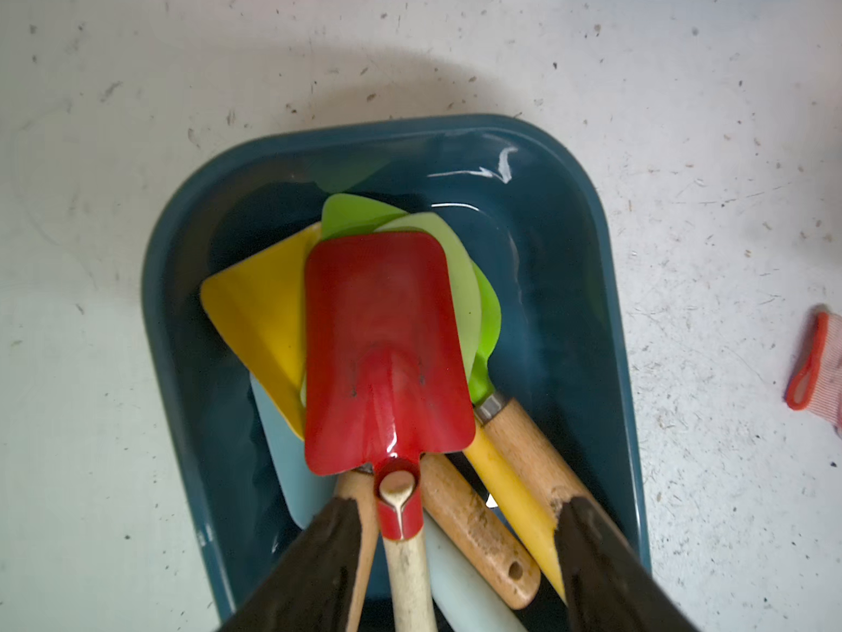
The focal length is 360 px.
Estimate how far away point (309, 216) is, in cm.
17.0
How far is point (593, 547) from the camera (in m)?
0.074
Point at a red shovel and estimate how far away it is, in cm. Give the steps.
Location: (386, 404)
Edges: (305, 433), (474, 434)
Span in the image = √((474 − 305)² + (434 − 433)²) = 169 px
Physical span ≈ 6.7 cm
Depth = focal length × physical span / span in the image = 360 × 6.7 / 169 = 14.3 cm
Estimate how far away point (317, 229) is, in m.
0.160
